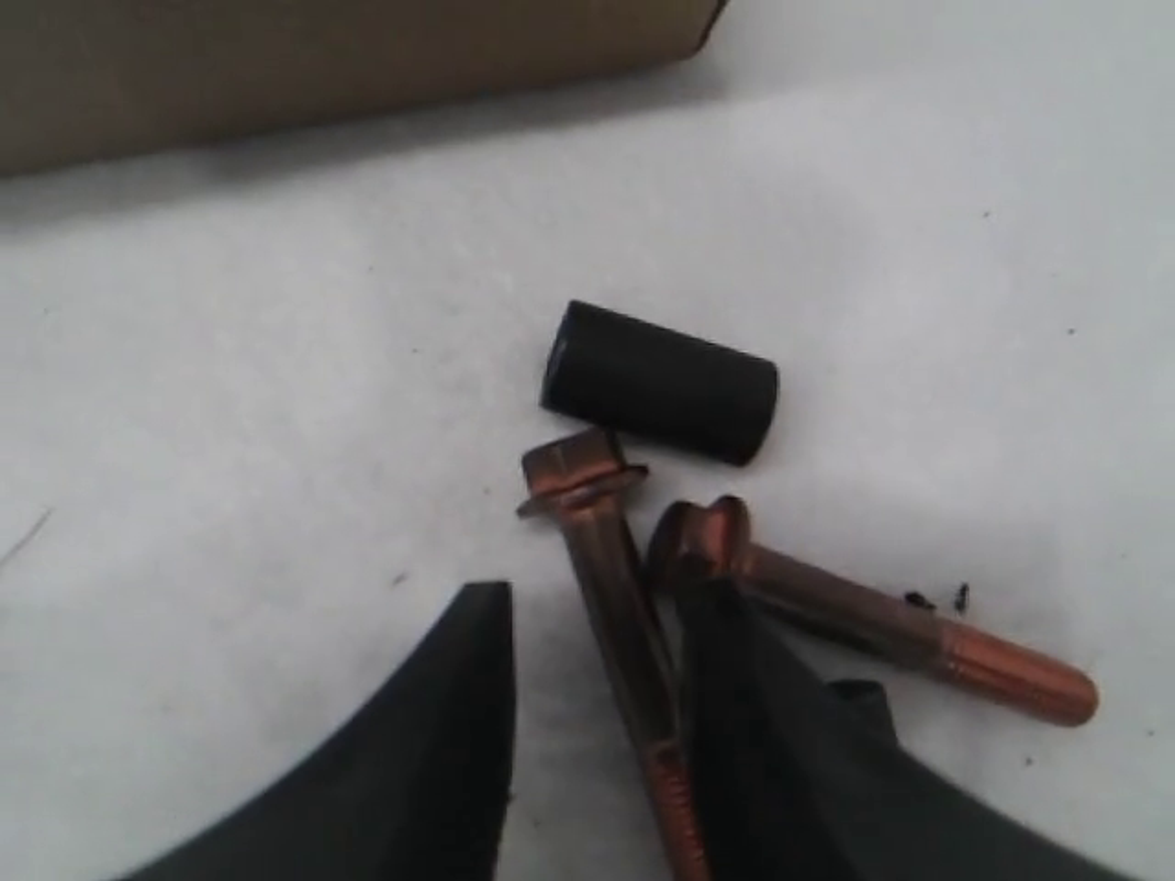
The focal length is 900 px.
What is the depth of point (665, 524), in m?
0.14
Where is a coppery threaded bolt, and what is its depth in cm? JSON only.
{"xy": [584, 481], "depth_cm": 13.5}
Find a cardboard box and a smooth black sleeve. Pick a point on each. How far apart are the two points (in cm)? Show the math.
Cardboard box: pixel (276, 55), depth ≈ 11.8 cm
Smooth black sleeve: pixel (658, 382), depth ≈ 13.8 cm
Gap in the image plane ≈ 6.6 cm
Depth gap = 13.8 - 11.8 = 2.0 cm
Distance = √(gap in the image plane² + depth gap²) = √(6.6² + 2.0²) = 6.9 cm
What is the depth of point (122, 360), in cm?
13.8
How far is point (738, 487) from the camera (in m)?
0.15
